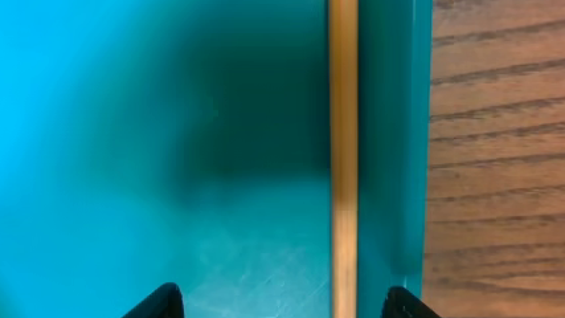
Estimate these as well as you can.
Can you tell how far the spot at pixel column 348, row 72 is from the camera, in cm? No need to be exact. About 10 centimeters
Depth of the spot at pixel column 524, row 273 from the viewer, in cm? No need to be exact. About 12 centimeters
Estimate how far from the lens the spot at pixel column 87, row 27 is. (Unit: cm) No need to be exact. About 11 centimeters
